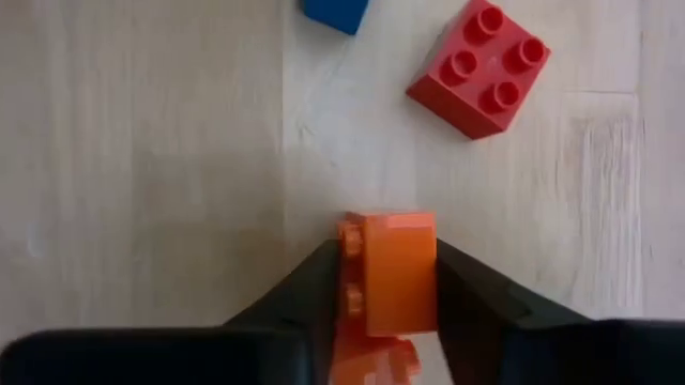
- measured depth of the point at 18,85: 0.10 metres.
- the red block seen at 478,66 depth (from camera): 0.10 metres.
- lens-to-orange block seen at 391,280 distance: 0.09 metres.
